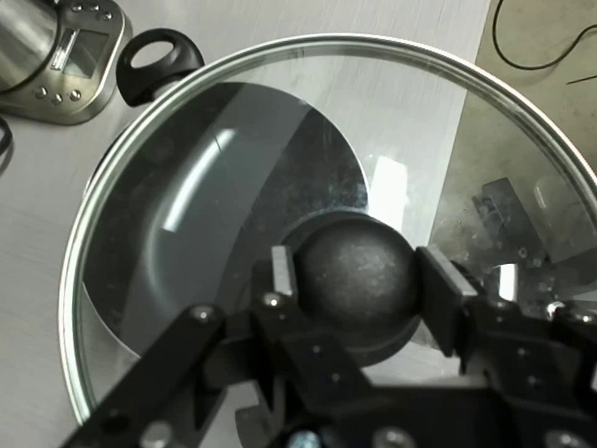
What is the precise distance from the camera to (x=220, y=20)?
55.7 centimetres

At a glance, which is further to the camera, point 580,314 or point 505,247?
point 505,247

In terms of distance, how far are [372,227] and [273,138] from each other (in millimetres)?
85

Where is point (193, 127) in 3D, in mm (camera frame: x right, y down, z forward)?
(-55, -50, 234)

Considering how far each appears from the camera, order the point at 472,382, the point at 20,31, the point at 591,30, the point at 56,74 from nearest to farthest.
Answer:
the point at 472,382
the point at 20,31
the point at 56,74
the point at 591,30

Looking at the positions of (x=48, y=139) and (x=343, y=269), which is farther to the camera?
(x=48, y=139)

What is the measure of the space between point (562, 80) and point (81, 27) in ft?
4.602

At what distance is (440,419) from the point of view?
0.090 metres

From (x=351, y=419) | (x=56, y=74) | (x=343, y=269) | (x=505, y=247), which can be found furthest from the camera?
(x=56, y=74)

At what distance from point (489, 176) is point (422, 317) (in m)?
0.105

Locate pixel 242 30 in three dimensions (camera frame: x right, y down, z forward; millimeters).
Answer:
(-68, -234, 548)

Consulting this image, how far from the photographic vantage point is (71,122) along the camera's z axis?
535mm

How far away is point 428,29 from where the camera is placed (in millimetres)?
512

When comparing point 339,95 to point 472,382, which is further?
point 339,95

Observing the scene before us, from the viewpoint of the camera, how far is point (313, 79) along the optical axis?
243mm

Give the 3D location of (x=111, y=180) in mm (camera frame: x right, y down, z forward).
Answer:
(-93, -22, 222)

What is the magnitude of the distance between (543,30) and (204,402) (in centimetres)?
170.6

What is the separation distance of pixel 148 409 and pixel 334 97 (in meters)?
0.193

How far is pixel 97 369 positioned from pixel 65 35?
1.600ft

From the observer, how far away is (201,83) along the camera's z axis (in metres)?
0.234

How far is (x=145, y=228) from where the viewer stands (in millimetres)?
227

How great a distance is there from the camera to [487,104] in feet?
0.790

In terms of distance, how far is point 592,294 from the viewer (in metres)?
0.221
